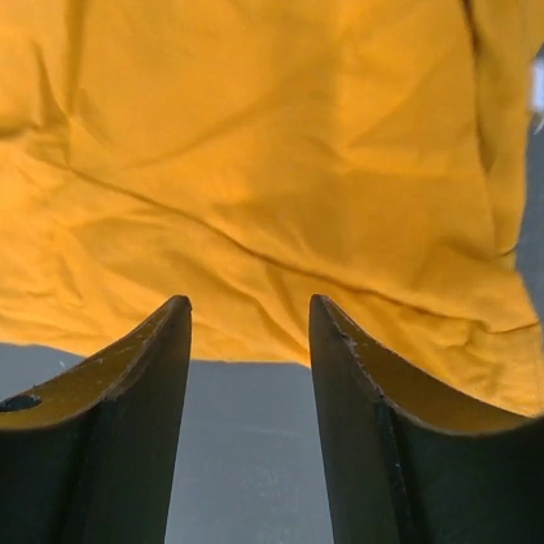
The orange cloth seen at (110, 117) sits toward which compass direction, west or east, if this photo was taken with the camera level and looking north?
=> West
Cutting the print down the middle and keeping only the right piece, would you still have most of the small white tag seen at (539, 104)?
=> Yes
